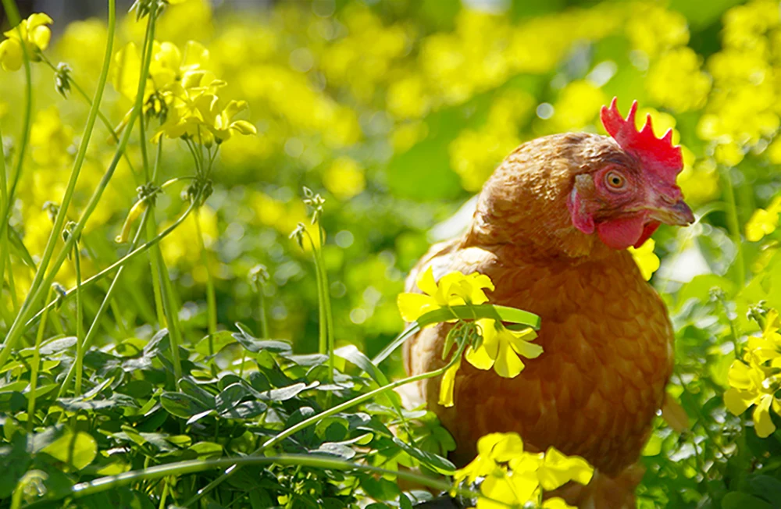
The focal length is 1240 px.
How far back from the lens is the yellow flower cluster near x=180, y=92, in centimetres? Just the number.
46.6
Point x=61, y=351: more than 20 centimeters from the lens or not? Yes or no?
Yes
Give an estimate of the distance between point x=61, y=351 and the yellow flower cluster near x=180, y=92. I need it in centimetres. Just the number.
10.8
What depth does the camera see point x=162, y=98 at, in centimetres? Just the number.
46.1
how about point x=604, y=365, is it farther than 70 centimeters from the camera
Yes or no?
No
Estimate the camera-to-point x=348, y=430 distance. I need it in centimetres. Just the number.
44.9
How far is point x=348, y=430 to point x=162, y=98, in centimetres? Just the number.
14.1
